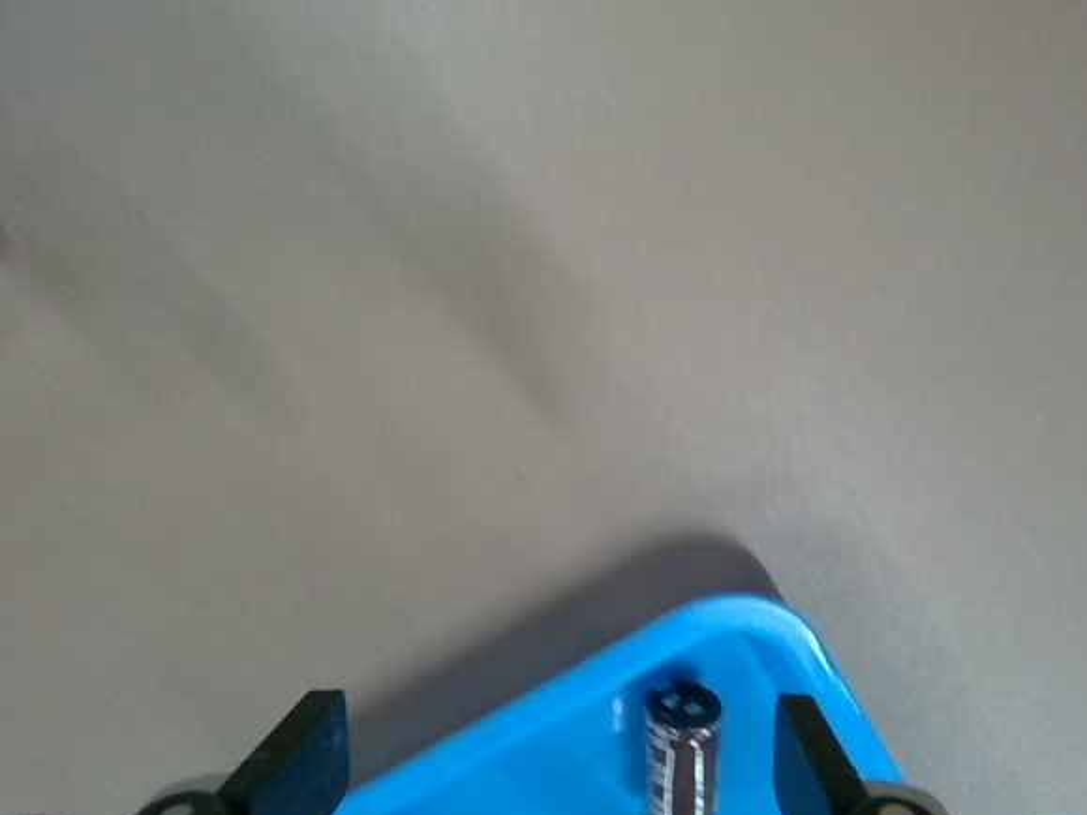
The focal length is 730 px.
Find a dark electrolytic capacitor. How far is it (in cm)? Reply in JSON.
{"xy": [682, 712], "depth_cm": 27.3}
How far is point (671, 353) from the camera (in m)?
0.254
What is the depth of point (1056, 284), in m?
0.254
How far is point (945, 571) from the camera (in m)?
0.286
